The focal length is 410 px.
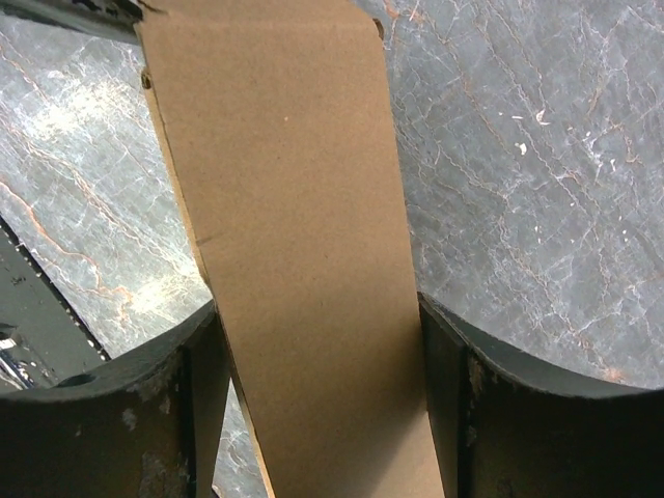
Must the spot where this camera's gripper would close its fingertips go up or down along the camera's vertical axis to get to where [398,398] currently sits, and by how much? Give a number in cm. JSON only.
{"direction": "down", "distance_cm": 2.3}

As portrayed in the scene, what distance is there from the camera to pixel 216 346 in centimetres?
11.6

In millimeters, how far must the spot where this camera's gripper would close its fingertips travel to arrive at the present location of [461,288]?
207

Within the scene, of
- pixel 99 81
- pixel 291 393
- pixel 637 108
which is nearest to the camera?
pixel 291 393

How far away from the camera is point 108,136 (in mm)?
266

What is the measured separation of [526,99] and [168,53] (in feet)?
0.949

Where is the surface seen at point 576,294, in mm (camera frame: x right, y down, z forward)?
(207, 38, 339)

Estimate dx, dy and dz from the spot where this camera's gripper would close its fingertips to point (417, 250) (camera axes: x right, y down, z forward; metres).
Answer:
(0.069, -0.017, 0.163)

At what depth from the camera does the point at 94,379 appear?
2.94 inches

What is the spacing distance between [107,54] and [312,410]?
0.264m

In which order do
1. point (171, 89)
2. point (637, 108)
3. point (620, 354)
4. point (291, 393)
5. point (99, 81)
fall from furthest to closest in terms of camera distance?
point (620, 354) → point (637, 108) → point (99, 81) → point (291, 393) → point (171, 89)

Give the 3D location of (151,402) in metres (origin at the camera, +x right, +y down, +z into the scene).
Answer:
(-0.033, 0.028, 0.074)

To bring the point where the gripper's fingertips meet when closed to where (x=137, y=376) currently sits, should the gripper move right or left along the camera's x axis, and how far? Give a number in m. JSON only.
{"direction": "left", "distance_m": 0.034}

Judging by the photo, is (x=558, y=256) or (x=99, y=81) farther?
(x=558, y=256)

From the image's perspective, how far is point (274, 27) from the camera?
0.243 feet

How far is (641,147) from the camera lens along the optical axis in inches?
12.10

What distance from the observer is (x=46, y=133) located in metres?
0.262

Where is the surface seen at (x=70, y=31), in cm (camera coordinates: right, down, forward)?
(-16.0, -13.4, 24.7)

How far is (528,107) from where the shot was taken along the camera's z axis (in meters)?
0.290

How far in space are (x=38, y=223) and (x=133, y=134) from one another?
0.092 meters

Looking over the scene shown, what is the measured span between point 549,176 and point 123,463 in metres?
0.326

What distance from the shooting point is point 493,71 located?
28.0 cm

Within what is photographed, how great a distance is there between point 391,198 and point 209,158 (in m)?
0.046

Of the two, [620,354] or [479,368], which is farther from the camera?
[620,354]

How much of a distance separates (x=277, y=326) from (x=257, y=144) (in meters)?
0.036

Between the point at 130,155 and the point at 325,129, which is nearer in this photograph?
the point at 325,129

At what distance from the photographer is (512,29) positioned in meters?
0.273
